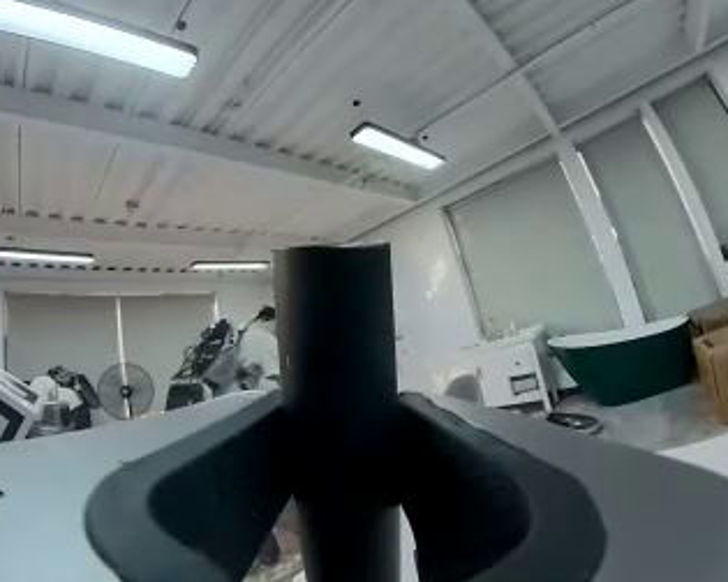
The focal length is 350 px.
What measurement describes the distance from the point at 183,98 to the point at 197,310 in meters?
4.95

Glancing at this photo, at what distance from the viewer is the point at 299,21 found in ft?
5.33

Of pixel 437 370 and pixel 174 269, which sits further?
pixel 174 269

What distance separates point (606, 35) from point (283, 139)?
3.00 meters

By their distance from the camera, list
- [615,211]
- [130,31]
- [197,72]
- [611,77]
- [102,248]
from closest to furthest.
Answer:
[130,31], [197,72], [611,77], [615,211], [102,248]

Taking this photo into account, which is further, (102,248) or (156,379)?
(156,379)

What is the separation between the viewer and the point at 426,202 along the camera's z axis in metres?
4.70

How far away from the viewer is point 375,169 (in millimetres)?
3784

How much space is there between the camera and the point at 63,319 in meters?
4.57

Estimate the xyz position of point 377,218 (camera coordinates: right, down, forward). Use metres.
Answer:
(0.210, -1.066, 5.045)

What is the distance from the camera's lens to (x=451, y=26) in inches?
74.49

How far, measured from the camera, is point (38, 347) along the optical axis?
421.5cm

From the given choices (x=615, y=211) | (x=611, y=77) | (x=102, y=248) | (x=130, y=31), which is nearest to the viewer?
(x=130, y=31)

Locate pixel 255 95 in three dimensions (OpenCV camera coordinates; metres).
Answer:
(-0.779, -1.379, 2.161)

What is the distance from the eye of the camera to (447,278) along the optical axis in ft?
15.03

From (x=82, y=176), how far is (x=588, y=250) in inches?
204.26

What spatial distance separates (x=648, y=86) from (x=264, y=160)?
407.9cm

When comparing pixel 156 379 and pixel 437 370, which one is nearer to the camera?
pixel 437 370

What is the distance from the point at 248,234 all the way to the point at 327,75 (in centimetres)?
318.6

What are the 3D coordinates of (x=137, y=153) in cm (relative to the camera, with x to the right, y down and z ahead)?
(-189.2, -108.7, 241.1)

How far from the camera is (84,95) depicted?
5.400 ft

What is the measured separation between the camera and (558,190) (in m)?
3.68

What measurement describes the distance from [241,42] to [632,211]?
13.144 feet
